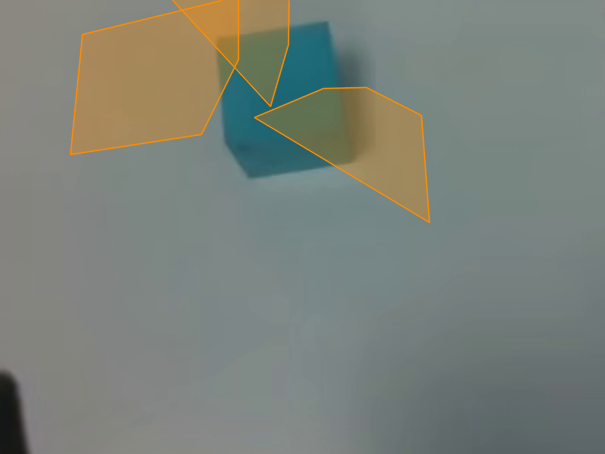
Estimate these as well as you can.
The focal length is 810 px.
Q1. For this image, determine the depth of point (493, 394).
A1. That's 12.7 inches.

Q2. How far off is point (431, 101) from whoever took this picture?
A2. Point (431, 101) sits about 14.2 inches away.

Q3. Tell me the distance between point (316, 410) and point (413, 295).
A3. I'd say 2.3 inches.

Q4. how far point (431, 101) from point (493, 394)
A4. My estimate is 5.0 inches.

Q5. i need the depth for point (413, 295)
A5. Its depth is about 13.3 inches.

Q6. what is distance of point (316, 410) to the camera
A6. Point (316, 410) sits about 13.1 inches away.

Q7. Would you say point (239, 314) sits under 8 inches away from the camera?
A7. no

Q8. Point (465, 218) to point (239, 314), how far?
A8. I'd say 4.0 inches.

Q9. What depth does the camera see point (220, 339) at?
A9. Around 13.6 inches.

